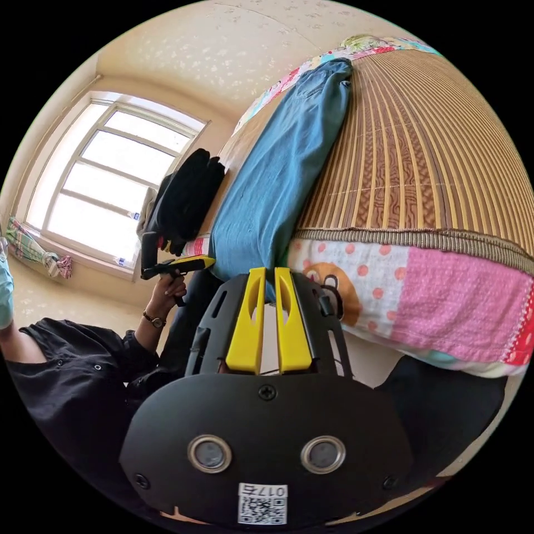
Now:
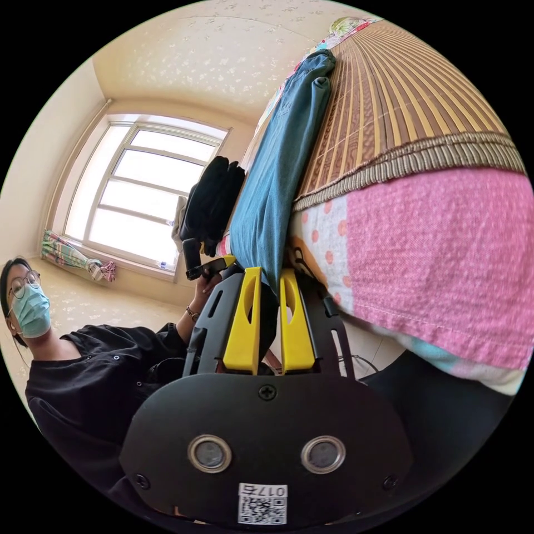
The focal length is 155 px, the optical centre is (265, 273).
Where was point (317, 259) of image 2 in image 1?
[359, 290]
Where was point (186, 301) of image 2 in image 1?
[143, 303]
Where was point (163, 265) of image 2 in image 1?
[121, 261]
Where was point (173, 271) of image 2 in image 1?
[132, 269]
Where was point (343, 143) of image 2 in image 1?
[397, 188]
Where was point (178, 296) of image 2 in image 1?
[136, 297]
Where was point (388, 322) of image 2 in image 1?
[420, 343]
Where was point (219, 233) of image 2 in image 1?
[192, 233]
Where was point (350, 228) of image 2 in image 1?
[408, 275]
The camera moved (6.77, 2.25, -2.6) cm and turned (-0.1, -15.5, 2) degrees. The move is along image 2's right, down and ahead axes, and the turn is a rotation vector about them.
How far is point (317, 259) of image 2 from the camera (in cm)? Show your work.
Same point in image 1: (359, 290)
Lens distortion: too large to triangulate
Estimated depth ~ 11.3 cm
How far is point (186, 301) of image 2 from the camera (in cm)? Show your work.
Same point in image 1: (143, 303)
Lens distortion: too large to triangulate
Estimated depth ~ 175.3 cm
